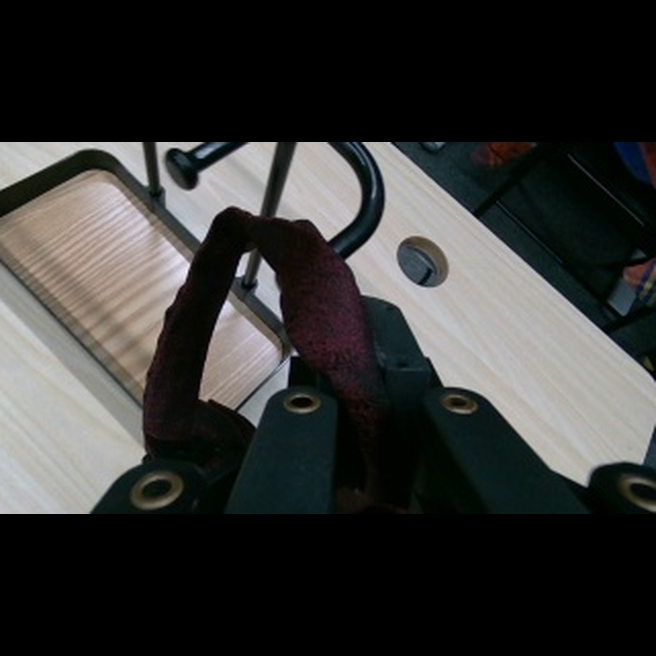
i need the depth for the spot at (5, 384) 10.1 inches
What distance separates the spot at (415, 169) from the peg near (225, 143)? 12.8 inches
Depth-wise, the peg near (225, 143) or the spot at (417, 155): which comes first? the peg near (225, 143)
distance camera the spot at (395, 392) 3.1 inches
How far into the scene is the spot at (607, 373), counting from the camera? 15.8 inches
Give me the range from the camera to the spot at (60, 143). 12.5 inches
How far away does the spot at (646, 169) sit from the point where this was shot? 31.3 inches
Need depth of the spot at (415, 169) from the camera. 16.5 inches
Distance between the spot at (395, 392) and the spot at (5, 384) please 10.6 inches
